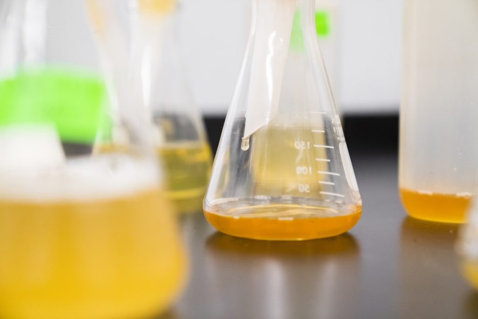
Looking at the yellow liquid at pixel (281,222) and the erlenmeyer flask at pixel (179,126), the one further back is the erlenmeyer flask.
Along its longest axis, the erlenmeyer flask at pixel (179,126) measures 14 centimetres.
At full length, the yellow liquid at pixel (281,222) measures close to 8 centimetres.
